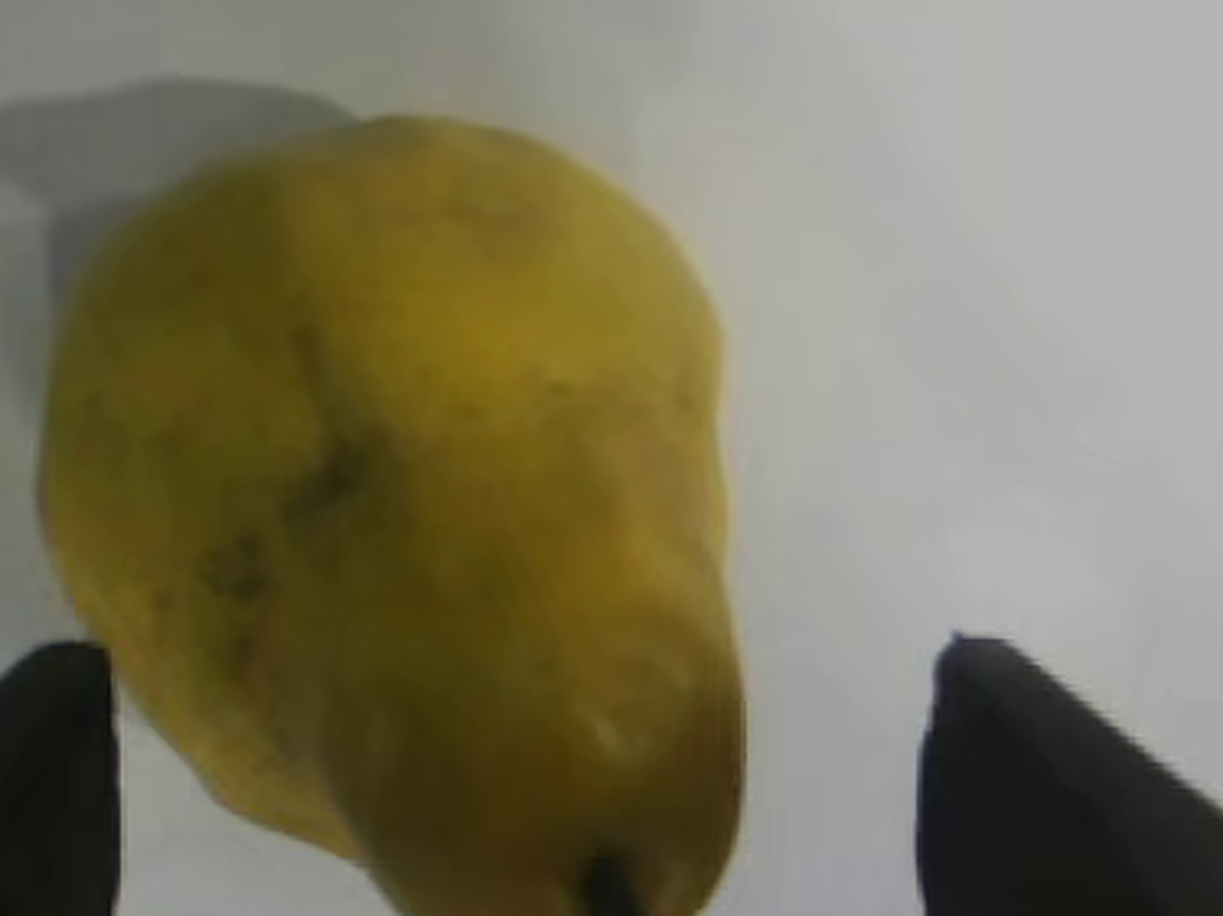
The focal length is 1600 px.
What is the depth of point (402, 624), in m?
0.115
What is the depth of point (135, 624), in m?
0.136
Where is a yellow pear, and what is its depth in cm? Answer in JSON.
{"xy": [386, 484], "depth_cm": 12.1}
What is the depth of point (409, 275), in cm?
13.0
